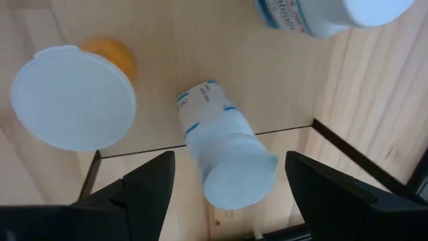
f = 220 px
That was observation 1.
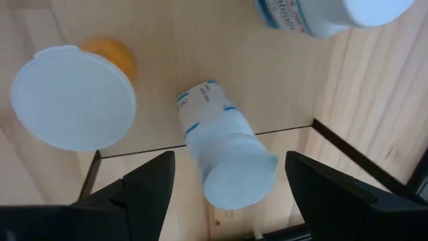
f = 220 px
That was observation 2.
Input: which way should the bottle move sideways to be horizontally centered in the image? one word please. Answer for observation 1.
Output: Left
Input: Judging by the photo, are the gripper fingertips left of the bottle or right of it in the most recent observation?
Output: Left
